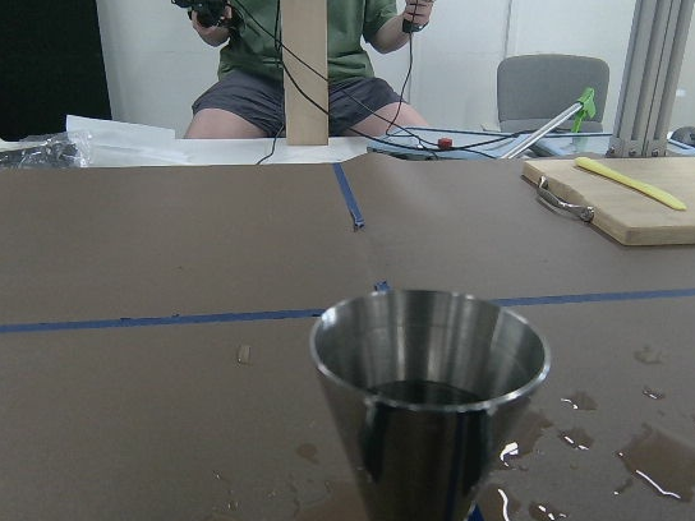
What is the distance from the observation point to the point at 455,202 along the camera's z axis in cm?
59.8

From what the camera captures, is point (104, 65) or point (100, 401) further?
point (104, 65)

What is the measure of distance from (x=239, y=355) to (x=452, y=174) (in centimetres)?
43.4

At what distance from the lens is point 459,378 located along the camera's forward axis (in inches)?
5.73

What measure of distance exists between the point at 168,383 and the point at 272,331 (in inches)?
2.85

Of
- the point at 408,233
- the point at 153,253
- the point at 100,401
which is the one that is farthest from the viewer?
the point at 408,233

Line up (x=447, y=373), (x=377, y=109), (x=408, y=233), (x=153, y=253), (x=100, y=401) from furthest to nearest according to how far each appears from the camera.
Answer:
(x=377, y=109)
(x=408, y=233)
(x=153, y=253)
(x=100, y=401)
(x=447, y=373)

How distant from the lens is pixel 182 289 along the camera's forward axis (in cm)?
41.7

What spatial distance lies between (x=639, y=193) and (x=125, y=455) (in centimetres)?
50.7

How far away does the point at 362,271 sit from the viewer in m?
0.443

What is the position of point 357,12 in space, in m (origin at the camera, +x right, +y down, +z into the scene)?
(0.027, -0.679, 1.633)

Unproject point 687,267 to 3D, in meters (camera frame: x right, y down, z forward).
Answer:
(0.260, 0.005, 0.446)

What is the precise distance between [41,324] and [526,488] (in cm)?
29.8

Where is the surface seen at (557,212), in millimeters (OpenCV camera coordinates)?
(202, -46, 566)

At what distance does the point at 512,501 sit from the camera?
0.234 metres

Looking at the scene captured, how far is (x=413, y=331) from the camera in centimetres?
15.0

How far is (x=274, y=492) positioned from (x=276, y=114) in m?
1.425

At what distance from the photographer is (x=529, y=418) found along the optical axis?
0.928 feet

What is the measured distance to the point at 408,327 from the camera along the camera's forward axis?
0.150m

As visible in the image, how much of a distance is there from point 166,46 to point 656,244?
7.433ft

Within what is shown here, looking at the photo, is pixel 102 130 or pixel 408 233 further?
pixel 102 130

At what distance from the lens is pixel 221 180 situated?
0.676m

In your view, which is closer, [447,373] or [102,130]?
[447,373]
